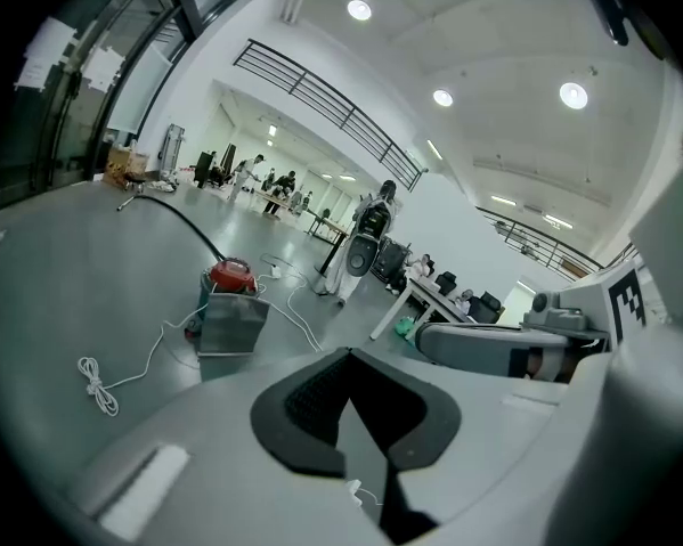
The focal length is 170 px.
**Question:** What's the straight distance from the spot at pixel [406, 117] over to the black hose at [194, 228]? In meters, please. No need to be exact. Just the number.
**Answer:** 4.8

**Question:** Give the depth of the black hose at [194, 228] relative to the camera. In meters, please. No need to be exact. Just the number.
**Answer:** 1.4

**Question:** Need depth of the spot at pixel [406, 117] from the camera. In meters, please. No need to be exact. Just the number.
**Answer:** 3.1

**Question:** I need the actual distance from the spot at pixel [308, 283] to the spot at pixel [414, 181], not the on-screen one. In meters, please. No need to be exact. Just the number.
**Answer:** 4.2

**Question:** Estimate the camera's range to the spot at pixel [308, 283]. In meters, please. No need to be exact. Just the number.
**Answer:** 1.9

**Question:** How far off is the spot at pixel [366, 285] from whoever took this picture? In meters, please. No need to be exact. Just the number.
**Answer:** 2.8

